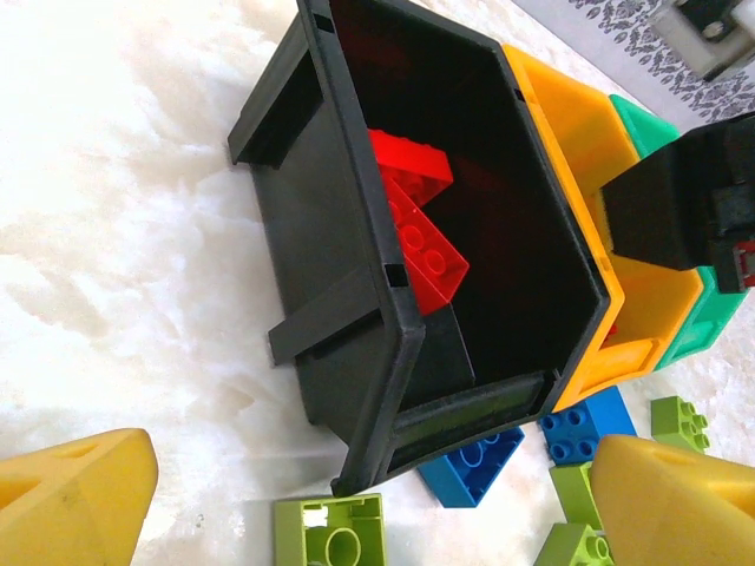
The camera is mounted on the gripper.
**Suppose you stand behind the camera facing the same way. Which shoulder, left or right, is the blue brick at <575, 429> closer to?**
Right.

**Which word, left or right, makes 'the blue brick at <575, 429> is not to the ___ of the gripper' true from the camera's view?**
Left.

